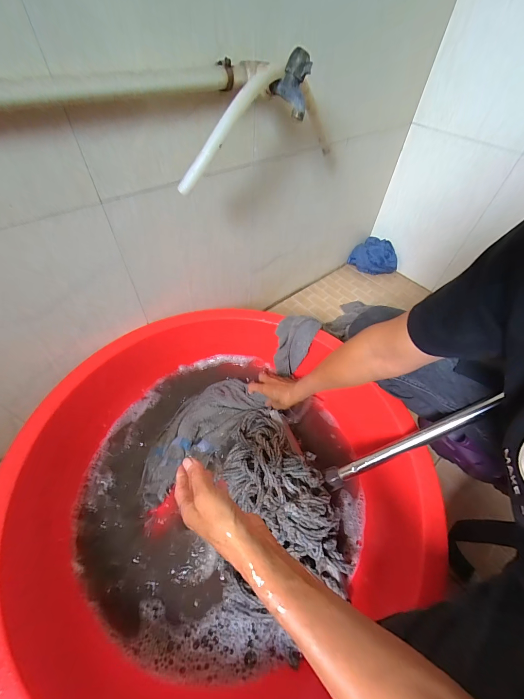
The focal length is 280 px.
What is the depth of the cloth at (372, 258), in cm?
107.8
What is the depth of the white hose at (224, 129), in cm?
37.8
